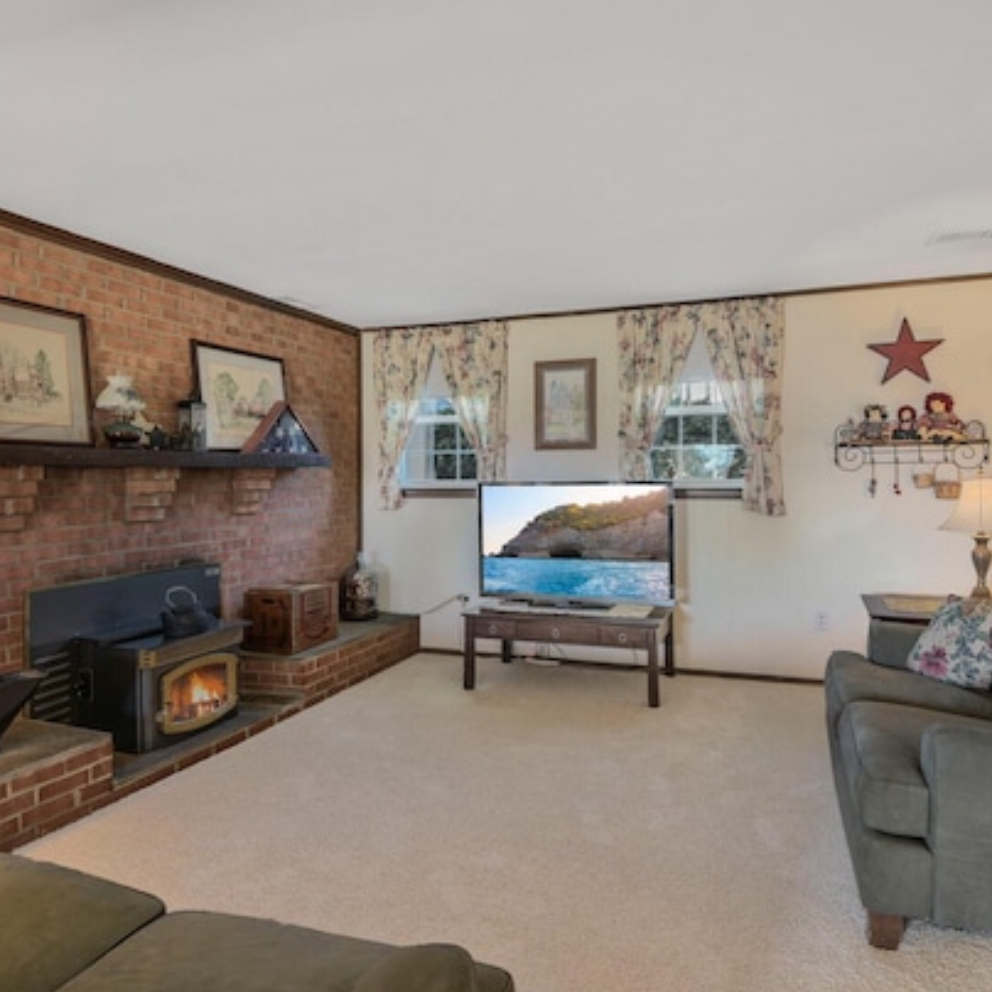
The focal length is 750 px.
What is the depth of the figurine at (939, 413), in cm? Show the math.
Edges: (942, 391), (942, 442)
Actual size ≈ 29.6 cm
Size in pixels = 442 - 391 = 51 px
Depth = focal length × actual size / size in pixels = 750 × 29.6 / 51 = 435.3 cm
